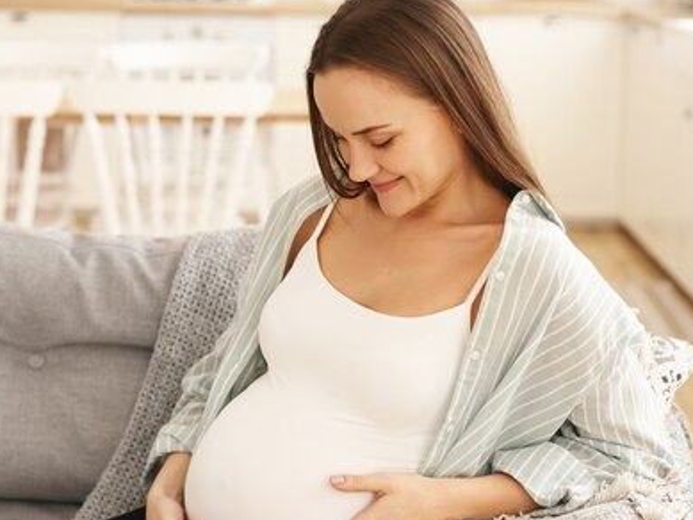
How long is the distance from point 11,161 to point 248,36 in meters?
1.63

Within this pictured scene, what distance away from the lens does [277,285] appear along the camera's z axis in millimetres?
1922

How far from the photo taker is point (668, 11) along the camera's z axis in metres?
6.06

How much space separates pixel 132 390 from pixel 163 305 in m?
0.13

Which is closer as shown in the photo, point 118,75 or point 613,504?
point 613,504

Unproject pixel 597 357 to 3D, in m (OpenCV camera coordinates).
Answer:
(0.27, 0.11, 1.68)

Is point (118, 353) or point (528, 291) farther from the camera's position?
point (118, 353)

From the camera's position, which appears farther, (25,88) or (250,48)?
(250,48)

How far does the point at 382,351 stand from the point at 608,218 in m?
4.78

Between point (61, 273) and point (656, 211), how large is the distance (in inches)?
145

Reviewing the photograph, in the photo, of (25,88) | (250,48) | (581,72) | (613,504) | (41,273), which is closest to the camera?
(613,504)

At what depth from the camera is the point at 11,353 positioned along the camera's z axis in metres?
2.26

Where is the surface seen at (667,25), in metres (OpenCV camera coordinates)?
(1.11, -0.81, 5.36)

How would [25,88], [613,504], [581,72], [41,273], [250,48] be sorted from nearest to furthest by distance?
1. [613,504]
2. [41,273]
3. [25,88]
4. [250,48]
5. [581,72]

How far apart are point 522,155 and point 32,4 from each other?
464 centimetres

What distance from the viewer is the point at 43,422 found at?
2206 mm

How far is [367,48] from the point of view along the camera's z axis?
1.68 meters

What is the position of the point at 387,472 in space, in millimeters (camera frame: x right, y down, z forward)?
(45, 234, 1684)

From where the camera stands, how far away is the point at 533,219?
1.73m

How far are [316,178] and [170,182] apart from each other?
284 cm

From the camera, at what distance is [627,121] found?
6152 mm

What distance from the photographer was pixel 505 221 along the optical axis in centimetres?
176

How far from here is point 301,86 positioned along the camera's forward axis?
610cm
